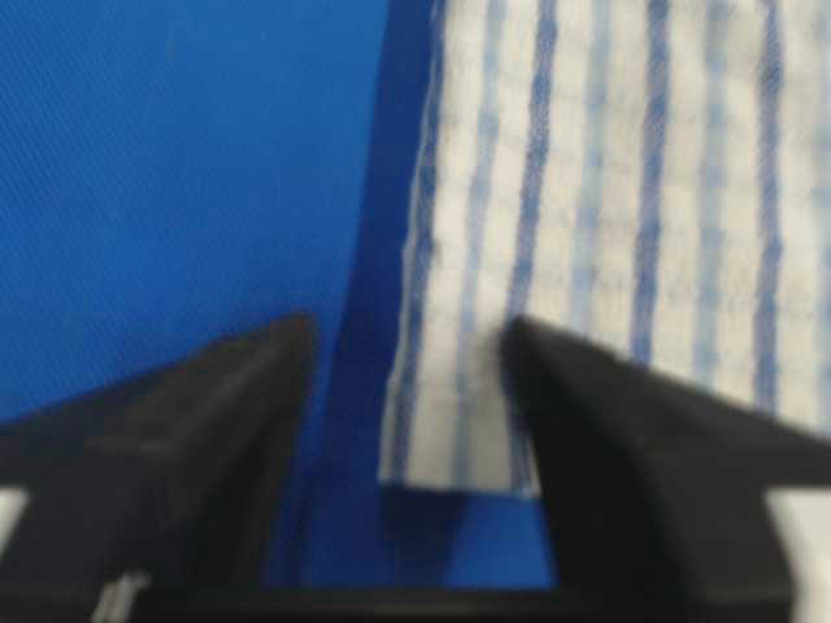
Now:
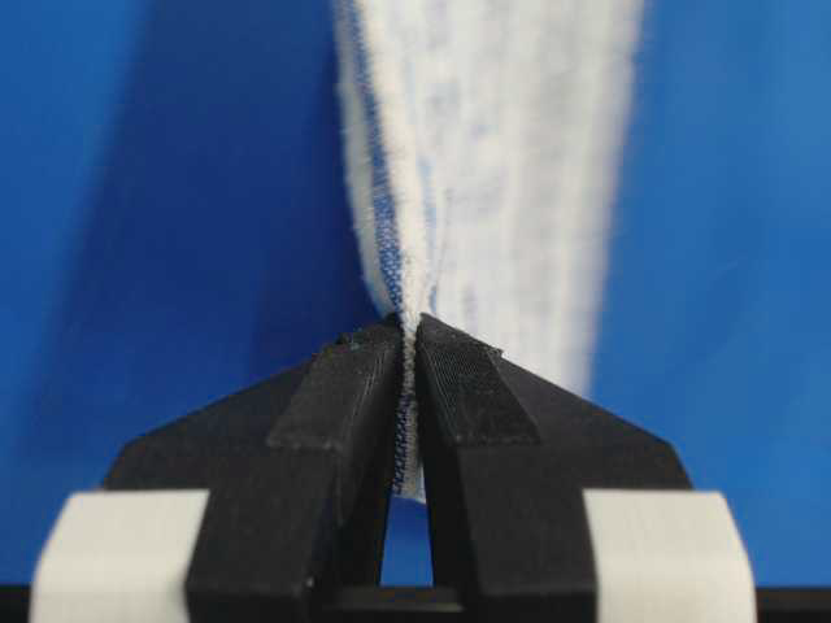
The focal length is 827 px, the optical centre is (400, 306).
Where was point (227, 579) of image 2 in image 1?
on the gripper
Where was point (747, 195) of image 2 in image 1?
out of view
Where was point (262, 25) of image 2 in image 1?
out of view
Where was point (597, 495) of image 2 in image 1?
on the gripper
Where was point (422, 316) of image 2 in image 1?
moved
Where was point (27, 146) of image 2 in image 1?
out of view
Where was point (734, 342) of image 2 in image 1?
out of view
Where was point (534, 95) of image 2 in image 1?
out of view
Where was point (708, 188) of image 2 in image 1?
out of view
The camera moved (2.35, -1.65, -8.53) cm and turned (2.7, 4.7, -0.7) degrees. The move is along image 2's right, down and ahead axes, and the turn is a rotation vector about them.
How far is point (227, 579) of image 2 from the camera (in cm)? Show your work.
Same point in image 1: it moves with the camera, so can't triangulate
Depth ≈ 7.2 cm
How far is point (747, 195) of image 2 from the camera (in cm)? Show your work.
Same point in image 1: out of view, so can't triangulate
Depth ≈ 29.6 cm
